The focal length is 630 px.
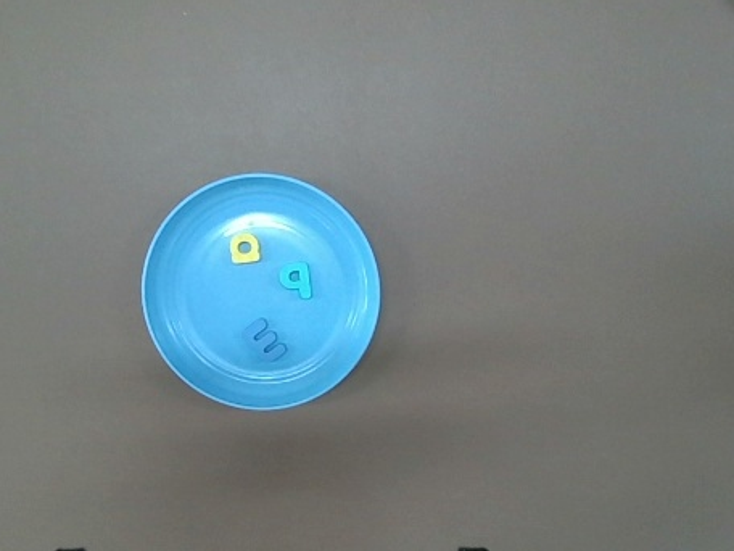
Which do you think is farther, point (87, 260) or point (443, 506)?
point (443, 506)

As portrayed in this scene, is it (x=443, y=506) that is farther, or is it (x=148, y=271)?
(x=443, y=506)

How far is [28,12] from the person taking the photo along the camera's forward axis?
497 millimetres

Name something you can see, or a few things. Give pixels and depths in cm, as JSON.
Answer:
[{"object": "blue plate", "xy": [198, 321], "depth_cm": 52.7}]

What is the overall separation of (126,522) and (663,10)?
0.639 metres

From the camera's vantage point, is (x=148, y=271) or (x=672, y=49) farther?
(x=672, y=49)

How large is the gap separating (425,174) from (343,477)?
0.912 feet

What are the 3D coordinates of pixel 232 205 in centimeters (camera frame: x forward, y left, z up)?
(52.0, 11.3, 5.8)

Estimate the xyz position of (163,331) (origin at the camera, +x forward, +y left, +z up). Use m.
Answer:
(0.513, 0.172, -0.047)

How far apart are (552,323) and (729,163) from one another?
0.198m

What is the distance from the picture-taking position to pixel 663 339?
572 millimetres

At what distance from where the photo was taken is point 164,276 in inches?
20.22

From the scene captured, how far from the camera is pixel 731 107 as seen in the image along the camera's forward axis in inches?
21.90

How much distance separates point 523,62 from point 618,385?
293 millimetres

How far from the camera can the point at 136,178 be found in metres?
0.517

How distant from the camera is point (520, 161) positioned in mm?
546

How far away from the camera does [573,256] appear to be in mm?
557

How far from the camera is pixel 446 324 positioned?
0.553 m
